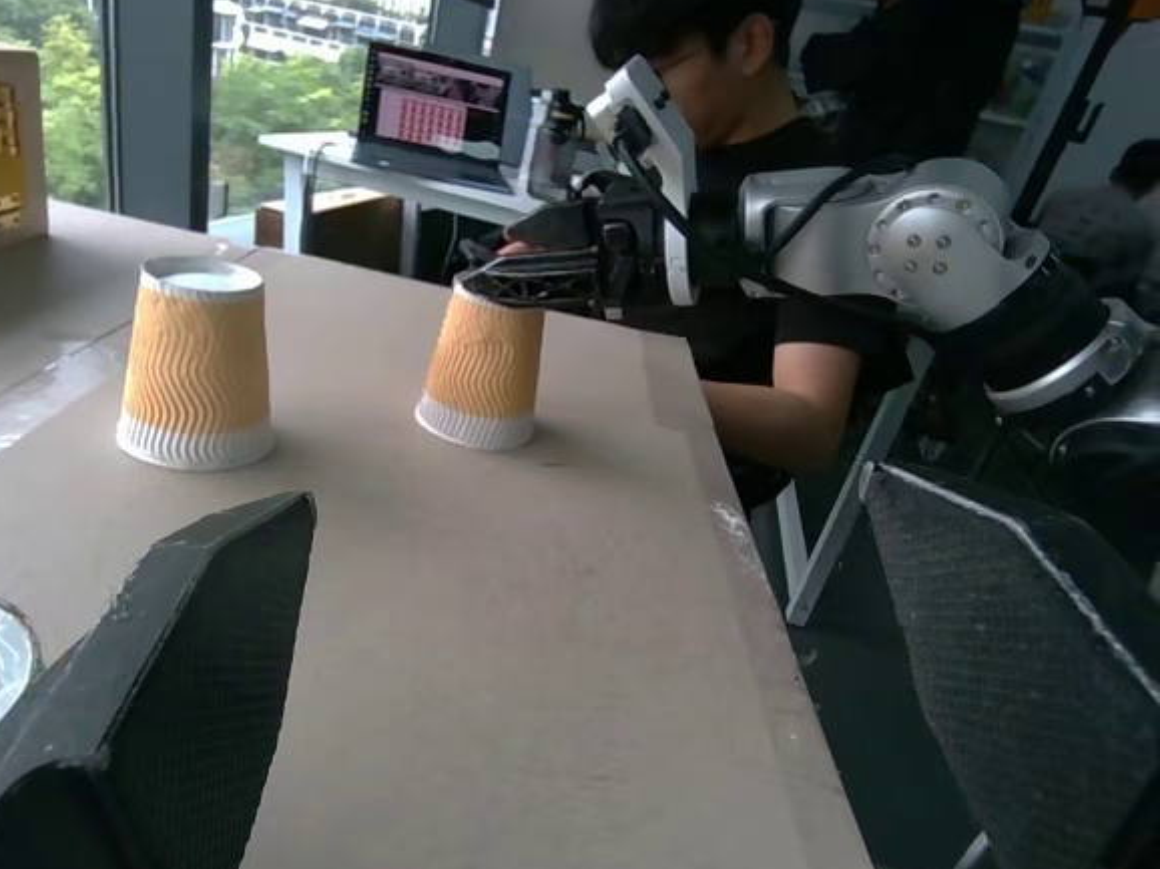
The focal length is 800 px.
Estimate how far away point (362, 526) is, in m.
0.354
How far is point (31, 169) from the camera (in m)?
0.566
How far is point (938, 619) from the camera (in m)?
0.085
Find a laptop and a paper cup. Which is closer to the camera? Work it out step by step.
Laptop: pixel (434, 109), depth ≈ 149.0 cm
Paper cup: pixel (193, 410), depth ≈ 35.6 cm
Comparison: 35.6 < 149.0
Answer: paper cup
